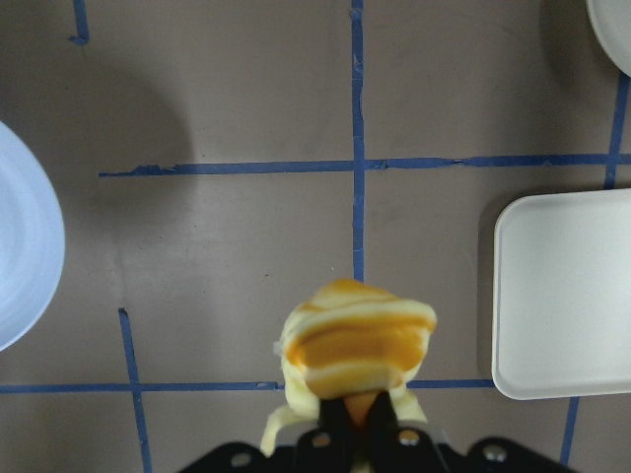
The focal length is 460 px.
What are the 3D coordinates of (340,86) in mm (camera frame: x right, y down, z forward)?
(21, -136, 415)

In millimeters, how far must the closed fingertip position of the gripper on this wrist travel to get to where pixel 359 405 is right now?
27

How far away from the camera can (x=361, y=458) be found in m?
0.124

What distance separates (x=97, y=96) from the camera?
1.380ft

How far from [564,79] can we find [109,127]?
417 mm

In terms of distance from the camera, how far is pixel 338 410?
132mm

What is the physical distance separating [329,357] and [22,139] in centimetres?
42.9

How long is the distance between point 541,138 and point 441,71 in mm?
113

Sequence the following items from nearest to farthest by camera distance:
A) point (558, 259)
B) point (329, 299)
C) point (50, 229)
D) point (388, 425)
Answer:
point (388, 425)
point (329, 299)
point (50, 229)
point (558, 259)

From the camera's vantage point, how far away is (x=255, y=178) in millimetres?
440

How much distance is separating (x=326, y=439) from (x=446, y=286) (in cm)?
37.7

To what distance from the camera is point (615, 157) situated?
427 mm

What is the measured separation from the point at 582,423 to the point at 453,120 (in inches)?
14.55

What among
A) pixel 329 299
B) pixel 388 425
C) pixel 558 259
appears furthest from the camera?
pixel 558 259

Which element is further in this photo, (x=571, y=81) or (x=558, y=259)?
(x=558, y=259)

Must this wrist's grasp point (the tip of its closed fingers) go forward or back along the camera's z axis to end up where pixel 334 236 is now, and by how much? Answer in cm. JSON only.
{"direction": "forward", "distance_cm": 29.5}

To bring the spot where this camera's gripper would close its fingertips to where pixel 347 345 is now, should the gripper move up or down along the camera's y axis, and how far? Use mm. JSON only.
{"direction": "up", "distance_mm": 25}

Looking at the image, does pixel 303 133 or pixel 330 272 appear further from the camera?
pixel 330 272

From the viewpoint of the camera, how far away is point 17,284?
42.0cm

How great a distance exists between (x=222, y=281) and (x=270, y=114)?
6.86 inches

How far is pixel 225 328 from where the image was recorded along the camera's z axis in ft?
1.595

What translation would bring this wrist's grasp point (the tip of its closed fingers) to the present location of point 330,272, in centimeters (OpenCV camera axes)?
(0.2, -2.1, 30.6)

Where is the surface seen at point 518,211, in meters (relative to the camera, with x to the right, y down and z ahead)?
(0.193, -0.024, 0.441)

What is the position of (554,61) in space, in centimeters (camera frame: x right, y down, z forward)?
(21.0, -15.5, 40.5)

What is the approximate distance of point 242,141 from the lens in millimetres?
430

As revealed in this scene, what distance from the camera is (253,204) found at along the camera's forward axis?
1.467 feet

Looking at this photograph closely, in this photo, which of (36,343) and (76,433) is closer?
(36,343)
